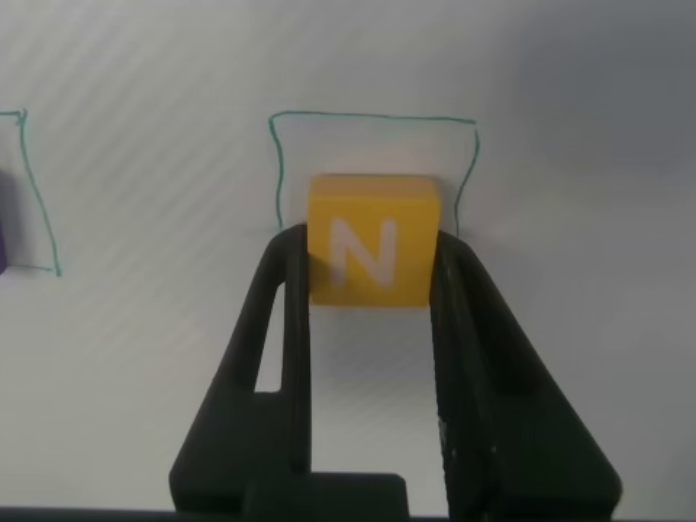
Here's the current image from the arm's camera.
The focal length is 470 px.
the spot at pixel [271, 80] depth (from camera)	4 inches.
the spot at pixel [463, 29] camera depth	4 inches.
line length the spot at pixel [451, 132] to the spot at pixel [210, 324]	3 inches.
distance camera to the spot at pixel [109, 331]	5 inches.
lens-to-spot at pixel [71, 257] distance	5 inches.
